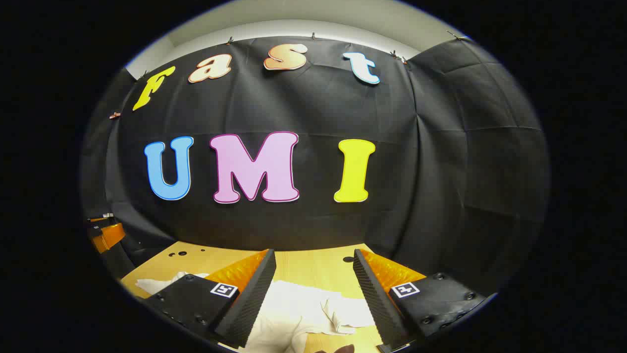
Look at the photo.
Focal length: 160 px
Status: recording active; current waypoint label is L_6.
Who's closer to the camera, the surface at 415,194 or the surface at 260,127? Reply in plain English.
Comparing the surface at 415,194 with the surface at 260,127, the nearer to the camera is the surface at 260,127.
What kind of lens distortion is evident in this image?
Fisheye, with dark corners
Judging from the image, how far is the surface at 260,127 from the counter at 309,268? No need to be exact. Reply in plain English.
The distance from the surface at 260,127 to the counter at 309,268 is 73 cm.
What's the distance to the surface at 340,108 from the camera position? No need to be exact. Reply in plain English.
The distance from the camera to the surface at 340,108 is 70 cm.
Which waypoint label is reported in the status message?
L_6
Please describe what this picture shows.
A fisheye view shows two gripper fingers above a light wooden surface with a crumpled white cloth, in front of a black backdrop bearing colourful letters that spell "Fast UMI".
How far from the camera would you say the counter at 309,268 is? No need to be exact. Reply in plain English.
The distance from the camera to the counter at 309,268 is 57 cm.
